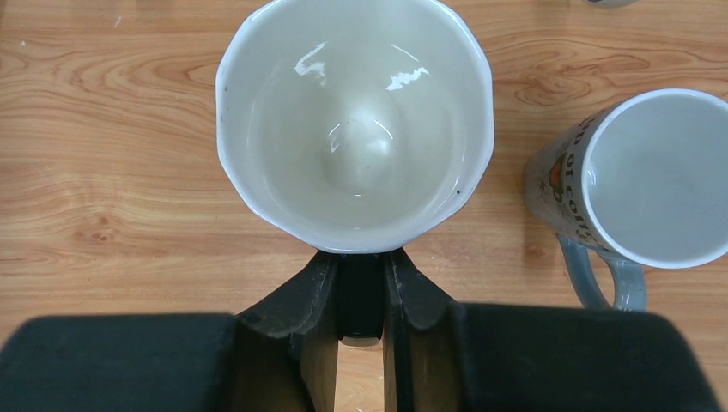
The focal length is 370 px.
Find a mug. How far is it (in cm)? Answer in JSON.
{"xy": [625, 184], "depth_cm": 19.6}
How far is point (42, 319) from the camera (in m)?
0.03
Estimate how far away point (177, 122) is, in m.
0.23
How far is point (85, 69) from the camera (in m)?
0.24
